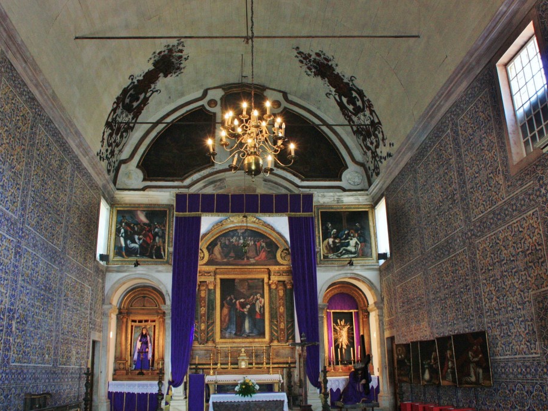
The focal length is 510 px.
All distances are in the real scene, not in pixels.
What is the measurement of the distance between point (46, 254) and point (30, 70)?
3.58 m

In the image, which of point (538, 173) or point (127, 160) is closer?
point (538, 173)

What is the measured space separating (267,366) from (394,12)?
11.2m

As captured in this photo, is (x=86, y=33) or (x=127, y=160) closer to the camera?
(x=86, y=33)

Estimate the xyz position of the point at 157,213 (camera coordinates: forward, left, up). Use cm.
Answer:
(1595, 362, -26)

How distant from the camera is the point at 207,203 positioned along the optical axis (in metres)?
14.9

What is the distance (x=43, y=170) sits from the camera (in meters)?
10.1

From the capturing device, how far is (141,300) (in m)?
18.3

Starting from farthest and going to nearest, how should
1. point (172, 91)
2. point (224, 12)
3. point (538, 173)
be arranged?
point (172, 91), point (224, 12), point (538, 173)

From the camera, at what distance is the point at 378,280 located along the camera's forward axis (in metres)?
15.9

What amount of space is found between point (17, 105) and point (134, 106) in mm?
5886

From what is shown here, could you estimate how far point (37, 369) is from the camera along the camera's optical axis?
969 cm

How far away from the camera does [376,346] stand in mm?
16537

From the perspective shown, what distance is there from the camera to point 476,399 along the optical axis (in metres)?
9.19

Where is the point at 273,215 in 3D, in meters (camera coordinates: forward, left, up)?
(15.23, 0.02, -0.29)

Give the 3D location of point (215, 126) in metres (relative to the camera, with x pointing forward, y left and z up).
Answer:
(16.50, 1.90, 2.56)

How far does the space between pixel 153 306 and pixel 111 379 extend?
301 cm

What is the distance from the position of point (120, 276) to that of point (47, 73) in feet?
23.9

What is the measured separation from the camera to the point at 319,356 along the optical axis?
13752mm

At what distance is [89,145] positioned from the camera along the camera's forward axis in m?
12.5

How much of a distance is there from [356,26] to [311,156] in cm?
532

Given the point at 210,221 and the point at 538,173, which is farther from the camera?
the point at 210,221

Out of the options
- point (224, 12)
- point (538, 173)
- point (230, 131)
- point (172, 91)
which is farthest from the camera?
point (172, 91)
